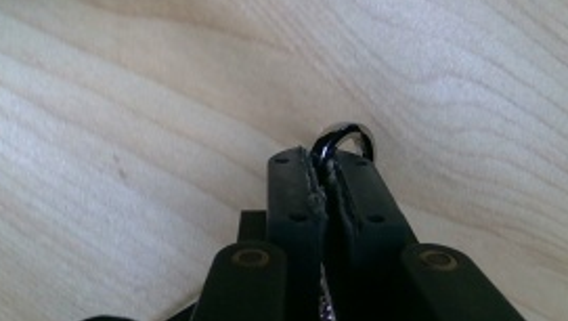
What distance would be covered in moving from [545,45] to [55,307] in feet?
0.517

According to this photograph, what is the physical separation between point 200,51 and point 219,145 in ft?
0.084

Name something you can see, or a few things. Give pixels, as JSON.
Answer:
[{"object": "metal ring", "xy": [344, 137]}]

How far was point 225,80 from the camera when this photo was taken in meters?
0.123

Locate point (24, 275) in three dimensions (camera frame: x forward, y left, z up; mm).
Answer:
(125, 73, -32)

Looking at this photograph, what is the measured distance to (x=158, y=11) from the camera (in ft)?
0.394

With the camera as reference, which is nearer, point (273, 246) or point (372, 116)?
point (273, 246)

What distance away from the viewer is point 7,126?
0.120m

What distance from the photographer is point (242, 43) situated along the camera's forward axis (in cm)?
12.3

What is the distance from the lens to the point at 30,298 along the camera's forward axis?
4.96 inches

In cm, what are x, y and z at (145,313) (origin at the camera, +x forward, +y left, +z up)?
(12.9, 4.0, -4.4)

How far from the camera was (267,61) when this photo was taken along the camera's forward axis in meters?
0.124

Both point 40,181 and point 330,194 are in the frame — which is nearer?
point 330,194

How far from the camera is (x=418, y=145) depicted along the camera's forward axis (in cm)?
13.0

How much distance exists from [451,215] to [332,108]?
0.047 meters

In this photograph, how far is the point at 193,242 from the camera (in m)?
0.128

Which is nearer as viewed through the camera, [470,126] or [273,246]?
[273,246]

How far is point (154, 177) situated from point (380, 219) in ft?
0.225
